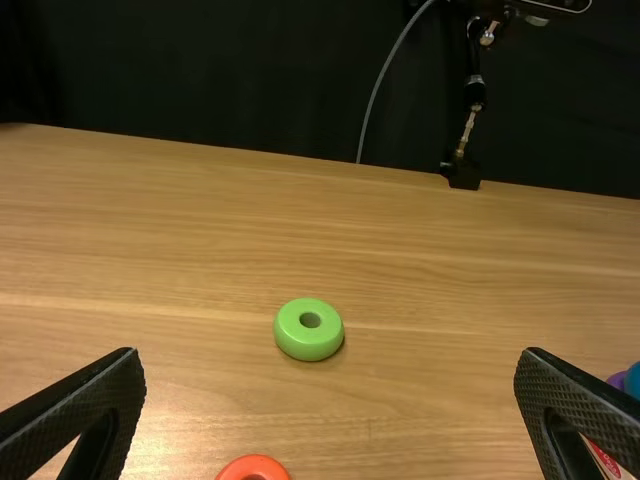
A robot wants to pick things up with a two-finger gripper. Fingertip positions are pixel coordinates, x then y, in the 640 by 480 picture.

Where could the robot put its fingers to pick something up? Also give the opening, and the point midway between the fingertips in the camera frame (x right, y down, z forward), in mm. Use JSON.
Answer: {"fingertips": [[259, 327], [355, 344]], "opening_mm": 74, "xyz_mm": [-12, 74, 296]}

